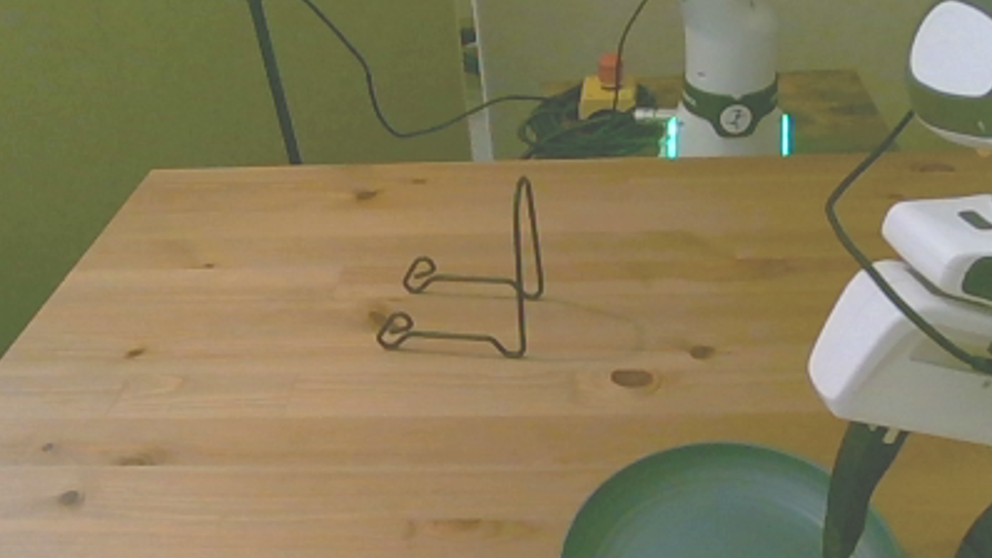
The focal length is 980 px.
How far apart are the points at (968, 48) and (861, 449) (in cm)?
20.9
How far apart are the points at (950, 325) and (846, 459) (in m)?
0.100
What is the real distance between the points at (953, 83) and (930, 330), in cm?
12.5
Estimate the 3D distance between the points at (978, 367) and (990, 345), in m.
0.012
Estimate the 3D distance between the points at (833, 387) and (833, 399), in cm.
0.8
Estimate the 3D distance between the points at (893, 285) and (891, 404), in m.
0.062
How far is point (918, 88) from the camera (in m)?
0.509
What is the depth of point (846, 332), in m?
0.467
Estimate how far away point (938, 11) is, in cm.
51.1
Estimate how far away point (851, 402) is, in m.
0.471
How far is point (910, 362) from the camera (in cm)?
46.7
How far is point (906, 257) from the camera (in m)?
0.456
